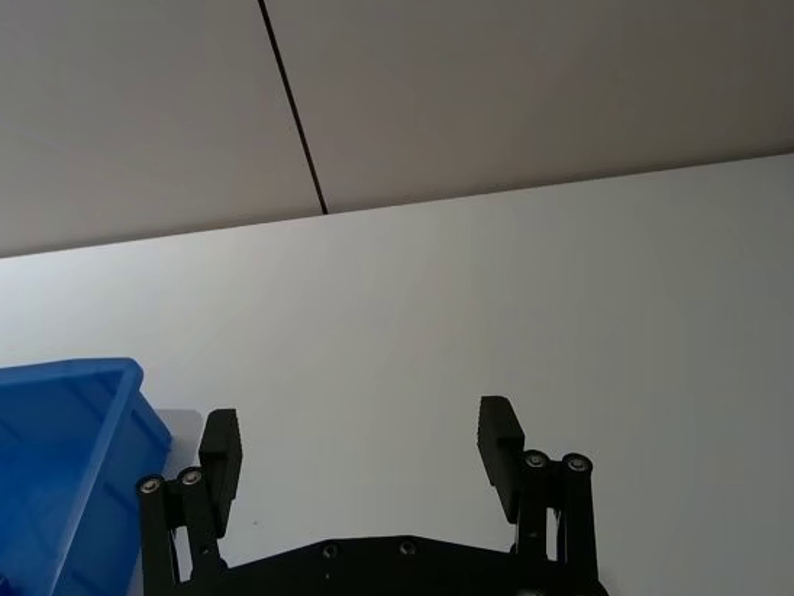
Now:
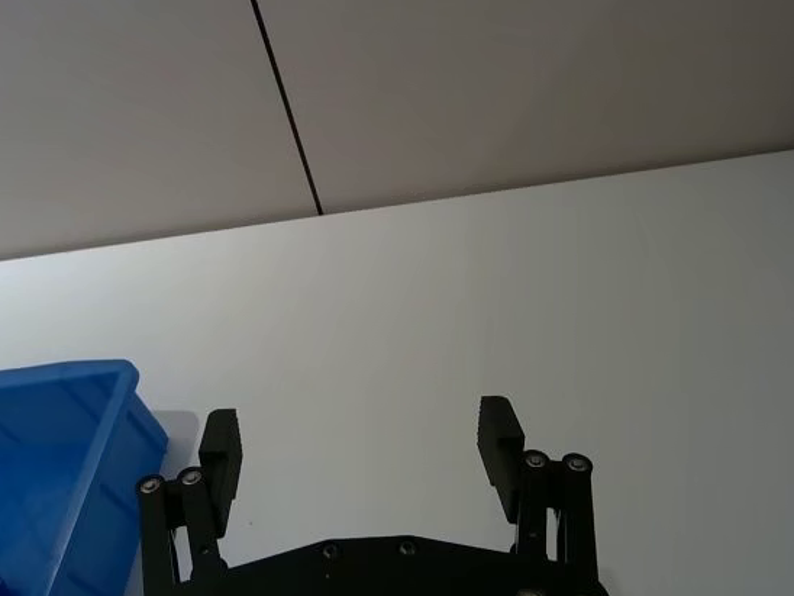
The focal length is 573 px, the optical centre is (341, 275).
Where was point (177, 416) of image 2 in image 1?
[181, 415]
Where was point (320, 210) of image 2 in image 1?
[325, 210]
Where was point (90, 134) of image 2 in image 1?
[95, 131]
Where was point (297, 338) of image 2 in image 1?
[302, 338]
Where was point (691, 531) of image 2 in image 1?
[698, 535]
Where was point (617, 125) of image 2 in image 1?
[624, 126]
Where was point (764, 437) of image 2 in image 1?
[772, 441]
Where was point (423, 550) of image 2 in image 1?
on the gripper
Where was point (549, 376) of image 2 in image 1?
[555, 378]
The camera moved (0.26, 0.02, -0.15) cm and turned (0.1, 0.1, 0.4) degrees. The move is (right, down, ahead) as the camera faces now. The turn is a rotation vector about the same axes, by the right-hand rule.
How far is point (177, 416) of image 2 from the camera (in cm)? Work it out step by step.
Same point in image 1: (181, 415)
Lens distortion: small
With the camera's turn undone = (181, 415) rotated by (-0.1, -0.1, -0.4) degrees = (181, 417)
Shift in x = 181 - 177 = 4 px, too small to triangulate
Depth by eye ~ 41.1 cm
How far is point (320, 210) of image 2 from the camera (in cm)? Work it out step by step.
Same point in image 1: (325, 210)
Lens distortion: small
With the camera's turn undone = (325, 210) rotated by (-0.1, -0.1, -0.4) degrees = (324, 211)
Shift in x = 324 - 320 = 4 px, too small to triangulate
Depth by eye ~ 56.1 cm
